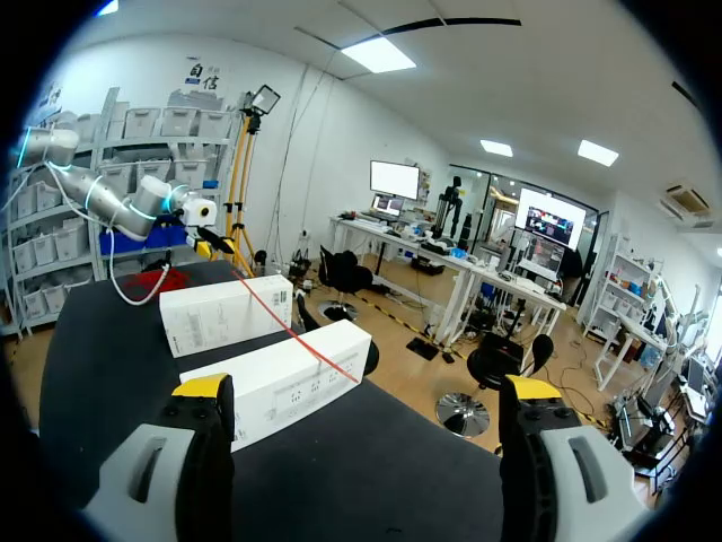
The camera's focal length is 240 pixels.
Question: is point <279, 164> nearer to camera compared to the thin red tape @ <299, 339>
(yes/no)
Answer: No

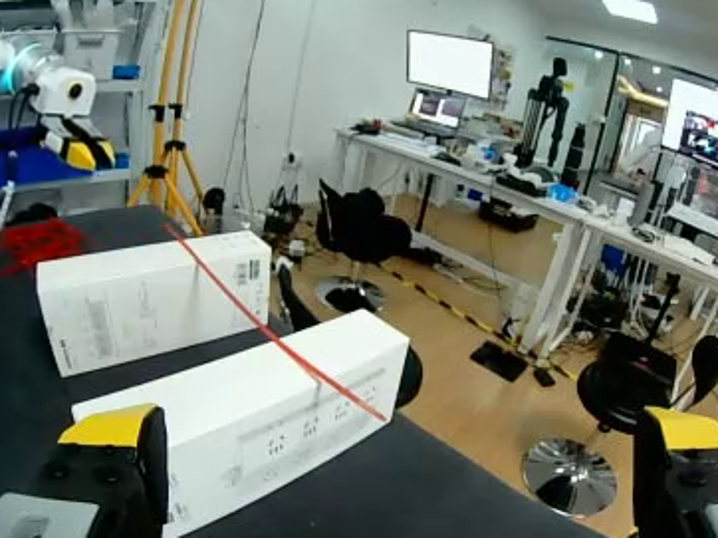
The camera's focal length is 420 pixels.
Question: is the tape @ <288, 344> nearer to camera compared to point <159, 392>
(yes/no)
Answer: No

